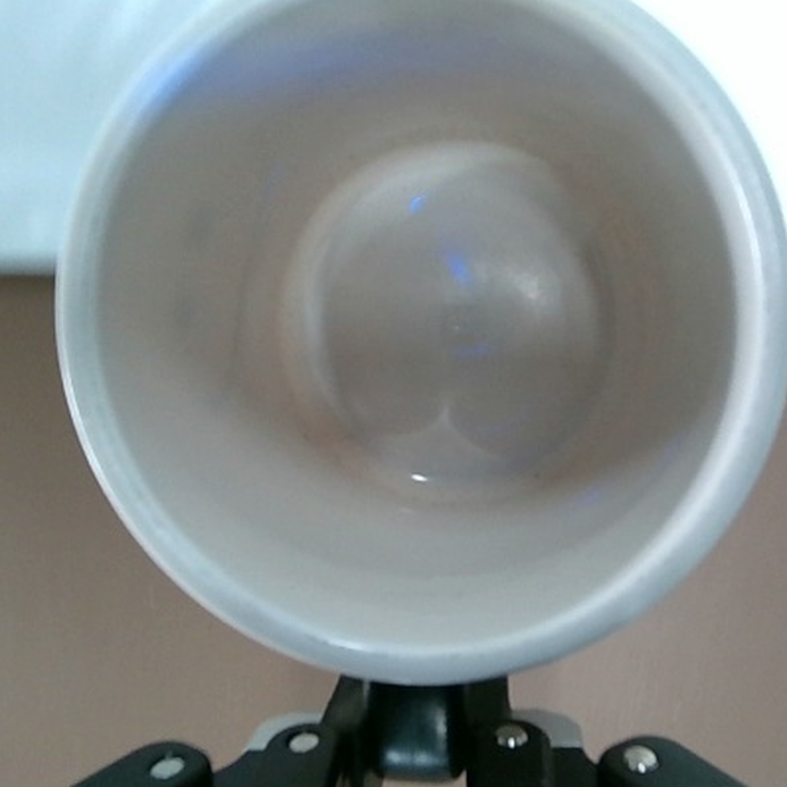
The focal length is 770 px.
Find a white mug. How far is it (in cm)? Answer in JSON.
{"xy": [428, 283], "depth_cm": 18.0}
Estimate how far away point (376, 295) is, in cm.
18.1
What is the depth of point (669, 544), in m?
0.129
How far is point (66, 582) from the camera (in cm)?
27.5
